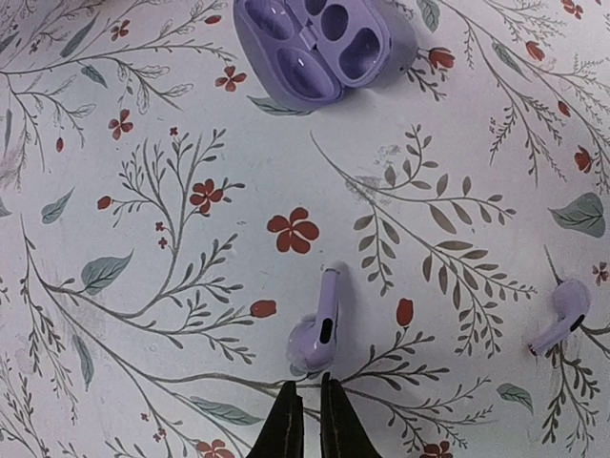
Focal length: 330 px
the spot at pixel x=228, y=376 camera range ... 109 mm
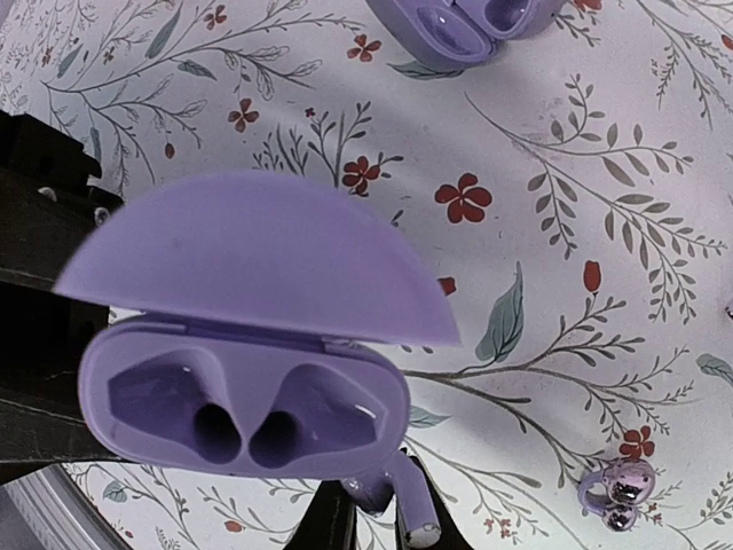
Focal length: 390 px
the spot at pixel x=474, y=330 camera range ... 120 mm
